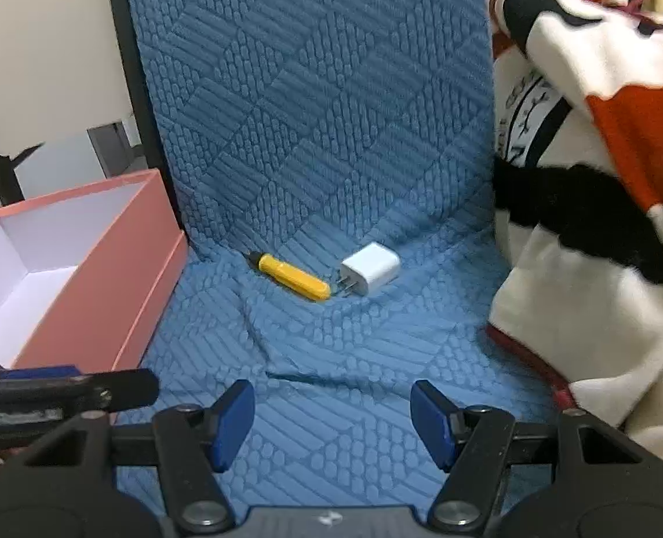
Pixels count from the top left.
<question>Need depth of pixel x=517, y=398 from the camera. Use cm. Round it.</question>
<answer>about 29 cm</answer>
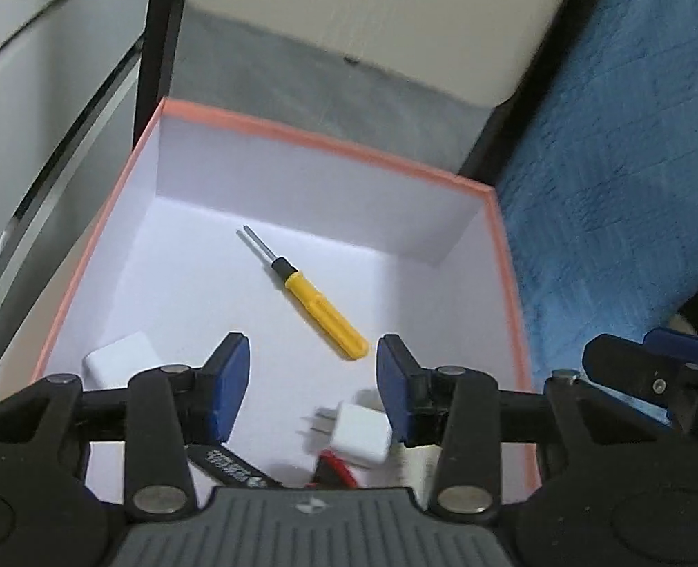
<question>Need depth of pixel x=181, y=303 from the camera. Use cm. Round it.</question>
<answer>about 45 cm</answer>
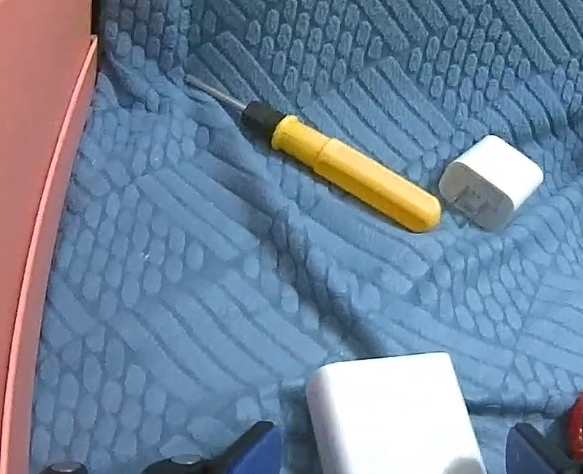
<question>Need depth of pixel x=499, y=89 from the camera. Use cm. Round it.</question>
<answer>about 32 cm</answer>
